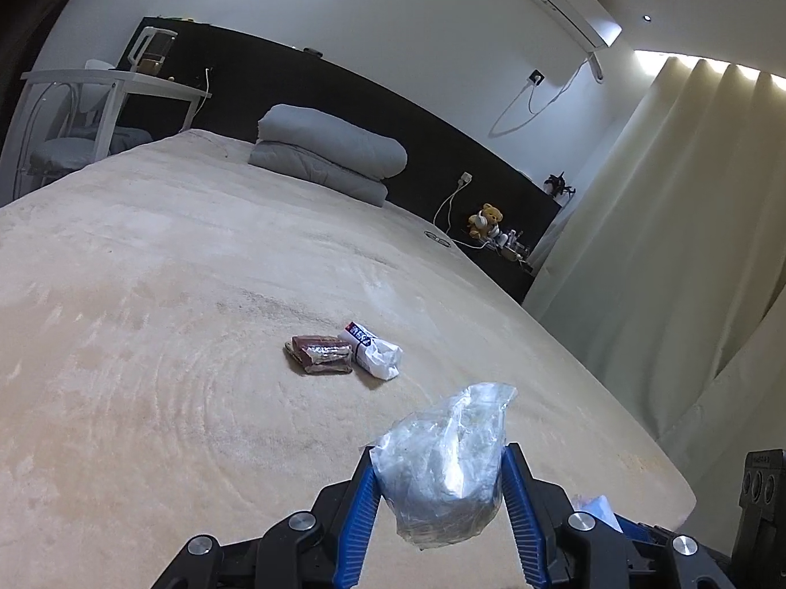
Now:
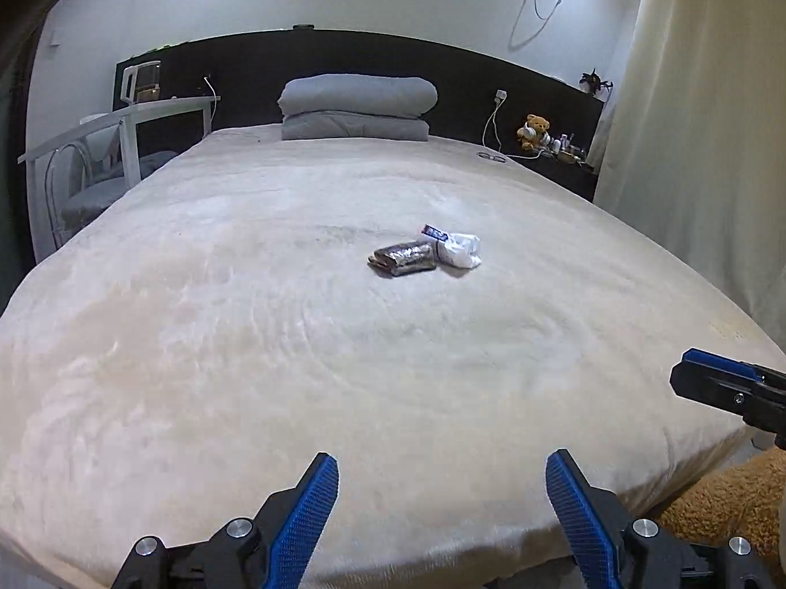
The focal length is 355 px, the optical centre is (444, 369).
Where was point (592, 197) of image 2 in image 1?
[523, 299]
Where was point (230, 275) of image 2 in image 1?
[143, 323]
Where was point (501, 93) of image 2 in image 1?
[467, 176]
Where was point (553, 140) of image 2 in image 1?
[501, 233]
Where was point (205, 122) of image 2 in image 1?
[188, 115]
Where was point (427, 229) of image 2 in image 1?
[352, 327]
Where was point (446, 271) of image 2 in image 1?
[361, 378]
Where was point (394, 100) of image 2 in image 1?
[365, 157]
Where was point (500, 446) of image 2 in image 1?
[384, 586]
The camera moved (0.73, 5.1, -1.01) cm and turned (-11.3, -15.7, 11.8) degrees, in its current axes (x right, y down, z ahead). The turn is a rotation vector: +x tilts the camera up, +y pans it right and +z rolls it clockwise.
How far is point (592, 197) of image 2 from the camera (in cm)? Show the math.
Match in image 1: (523, 299)
Lens distortion: too large to triangulate
Depth ≈ 196.3 cm
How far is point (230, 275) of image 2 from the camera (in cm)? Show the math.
Match in image 1: (143, 323)
Lens distortion: too large to triangulate
Depth ≈ 30.2 cm
